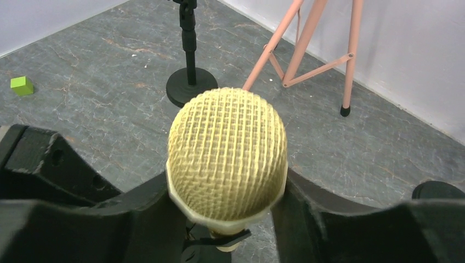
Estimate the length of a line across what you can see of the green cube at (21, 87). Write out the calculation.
Actual size ≈ 3.6 cm
Opposite edges: (20, 76), (23, 95)
Size in pixels = √((23 - 20)² + (95 - 76)²) = 19 px
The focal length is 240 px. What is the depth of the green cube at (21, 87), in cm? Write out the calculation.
Distance from the camera = focal length · actual size / size in pixels = 240 · 3.6 / 19 = 45.5 cm
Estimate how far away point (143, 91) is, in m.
0.498
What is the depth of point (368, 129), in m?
0.503
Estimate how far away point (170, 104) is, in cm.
48.6
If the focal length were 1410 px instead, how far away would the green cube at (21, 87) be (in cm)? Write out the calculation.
Distance from the camera = focal length · actual size / size in pixels = 1410 · 3.6 / 19 = 267.2 cm
